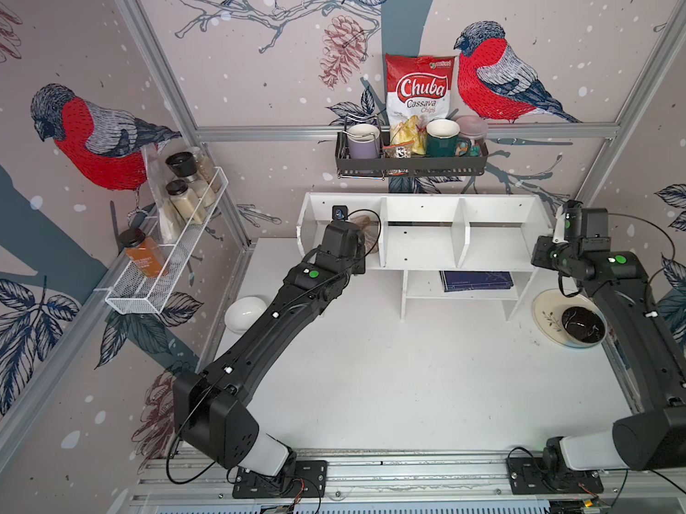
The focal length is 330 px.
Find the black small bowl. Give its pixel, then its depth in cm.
(578, 323), 96.2 cm
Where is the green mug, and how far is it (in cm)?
(442, 137), 80.8 cm
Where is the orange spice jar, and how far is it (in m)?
(141, 250), 0.665 m
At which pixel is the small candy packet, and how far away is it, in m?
(403, 151), 0.859 m
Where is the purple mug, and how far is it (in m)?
(362, 139), 0.816 m
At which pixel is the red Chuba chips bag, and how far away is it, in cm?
(419, 86), 79.6 cm
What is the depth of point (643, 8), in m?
0.757
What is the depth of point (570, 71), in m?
0.859
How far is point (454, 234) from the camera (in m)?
0.881
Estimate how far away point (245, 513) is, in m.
0.706
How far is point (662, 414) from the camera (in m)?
0.398
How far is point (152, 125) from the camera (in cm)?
80.5
